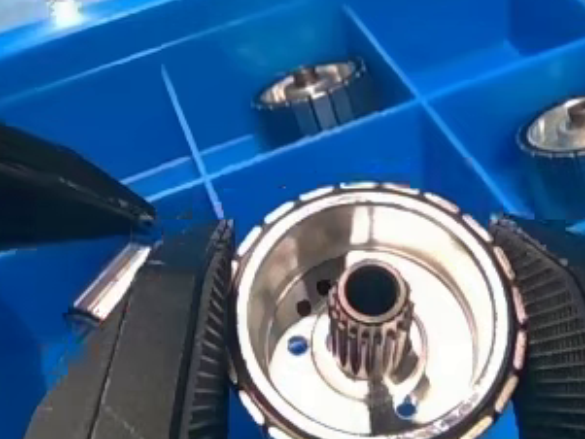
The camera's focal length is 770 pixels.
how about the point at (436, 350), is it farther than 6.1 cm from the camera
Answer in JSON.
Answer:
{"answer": true}
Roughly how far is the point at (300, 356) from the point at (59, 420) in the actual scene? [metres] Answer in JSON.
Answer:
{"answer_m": 0.037}
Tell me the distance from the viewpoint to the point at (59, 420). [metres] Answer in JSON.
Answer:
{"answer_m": 0.067}
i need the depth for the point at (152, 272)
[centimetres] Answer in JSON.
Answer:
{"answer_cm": 8.6}
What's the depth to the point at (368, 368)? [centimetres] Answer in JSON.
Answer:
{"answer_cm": 9.3}
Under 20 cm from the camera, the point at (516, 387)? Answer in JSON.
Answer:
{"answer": true}
